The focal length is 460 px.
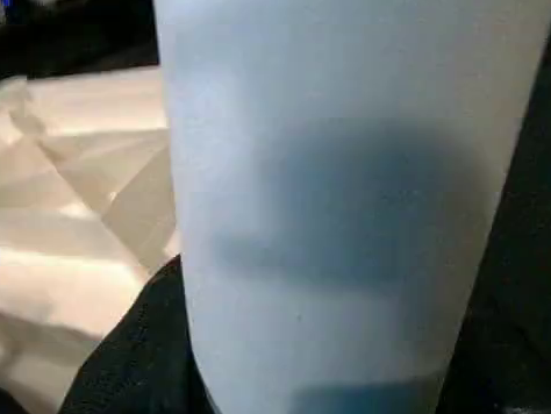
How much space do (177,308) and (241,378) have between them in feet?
0.065

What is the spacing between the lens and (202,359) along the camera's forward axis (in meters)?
0.066

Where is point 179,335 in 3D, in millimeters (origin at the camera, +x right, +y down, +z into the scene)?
(-15, 20, 70)

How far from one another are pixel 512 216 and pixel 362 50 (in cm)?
21.7

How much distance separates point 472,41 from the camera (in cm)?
4.2

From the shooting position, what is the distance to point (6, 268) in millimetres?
281

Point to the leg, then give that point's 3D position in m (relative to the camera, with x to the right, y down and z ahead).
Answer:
(362,181), at (0.009, -0.002, 0.046)

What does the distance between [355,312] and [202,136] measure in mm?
26

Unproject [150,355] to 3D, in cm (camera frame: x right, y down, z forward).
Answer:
(-1.8, 2.1, 6.5)

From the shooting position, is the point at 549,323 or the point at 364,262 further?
the point at 549,323

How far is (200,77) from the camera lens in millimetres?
48

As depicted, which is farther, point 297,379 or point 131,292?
point 131,292

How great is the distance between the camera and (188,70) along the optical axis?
49mm

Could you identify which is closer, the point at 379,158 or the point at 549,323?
the point at 379,158

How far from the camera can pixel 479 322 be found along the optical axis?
0.072 meters

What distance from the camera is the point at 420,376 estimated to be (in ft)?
0.198

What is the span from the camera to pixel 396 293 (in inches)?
2.06

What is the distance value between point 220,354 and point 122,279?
0.667 ft
